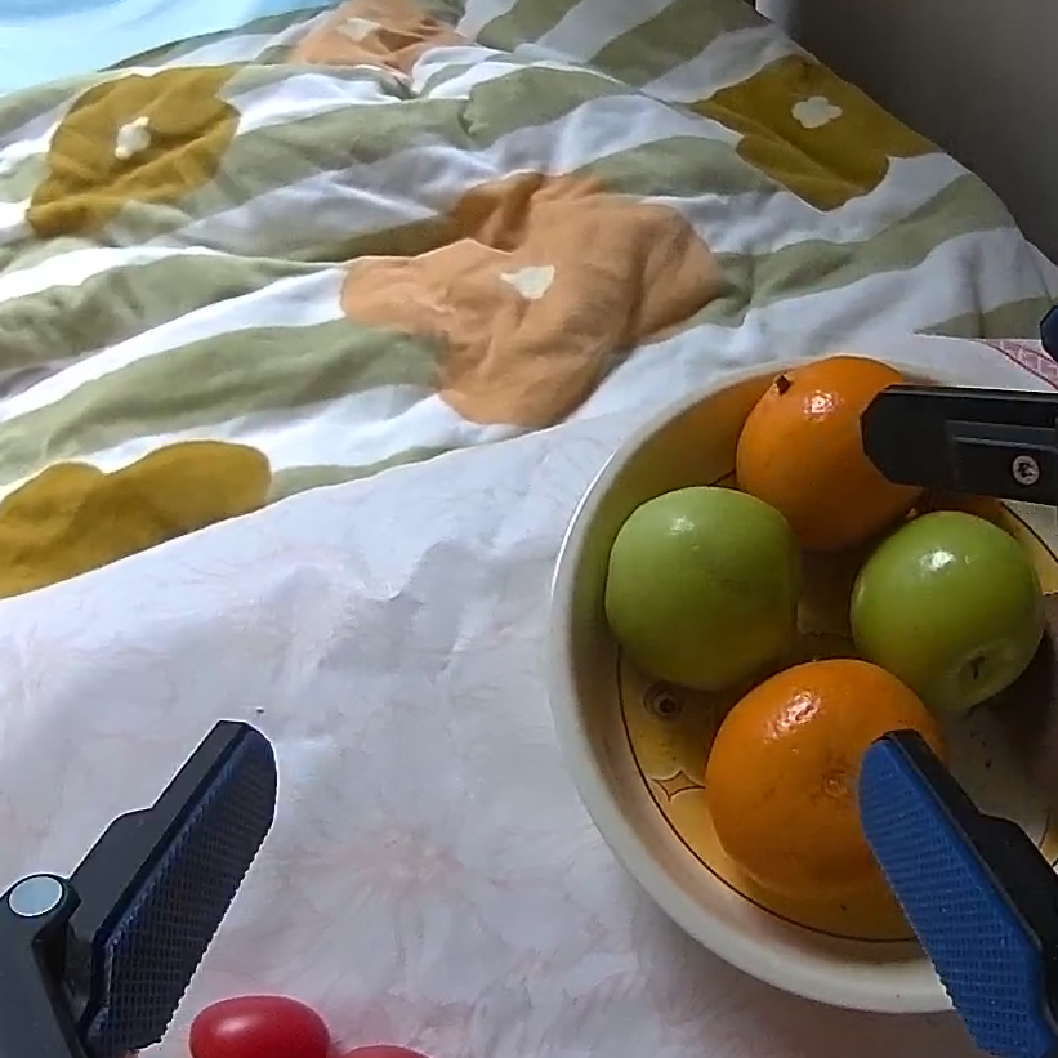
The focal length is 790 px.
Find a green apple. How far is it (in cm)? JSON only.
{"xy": [705, 565], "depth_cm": 19.1}
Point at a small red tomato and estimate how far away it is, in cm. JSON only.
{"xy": [262, 1048], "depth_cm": 14.8}
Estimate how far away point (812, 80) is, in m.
0.721
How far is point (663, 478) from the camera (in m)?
0.232
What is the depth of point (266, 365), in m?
0.518
